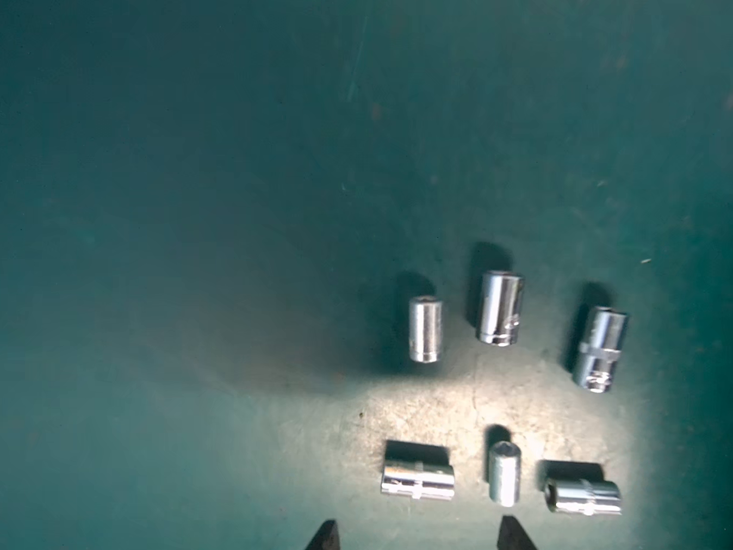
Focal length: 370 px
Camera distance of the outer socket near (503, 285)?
0.112 m
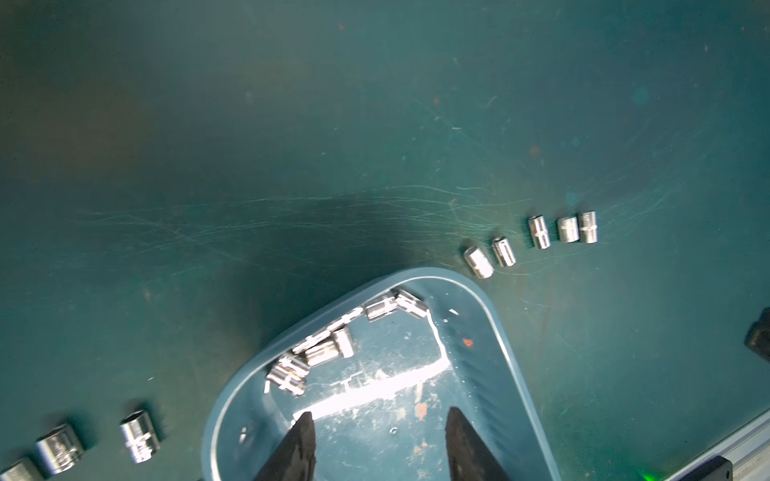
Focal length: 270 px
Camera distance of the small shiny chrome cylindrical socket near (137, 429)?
0.160 m
